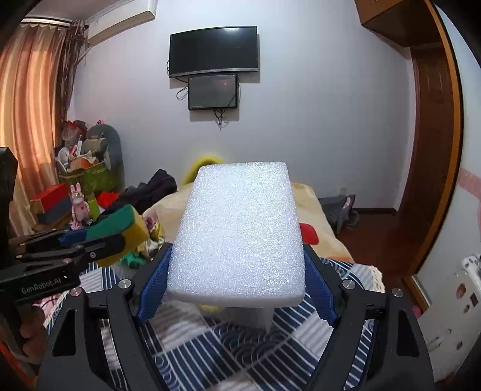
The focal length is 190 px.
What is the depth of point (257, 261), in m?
0.094
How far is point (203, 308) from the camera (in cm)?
20.9
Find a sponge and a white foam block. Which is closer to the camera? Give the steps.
Sponge: at (126, 222), depth ≈ 15.1 cm
White foam block: at (239, 235), depth ≈ 10.7 cm
Comparison: 10.7 < 15.1
Closer: white foam block
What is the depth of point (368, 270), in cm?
25.2
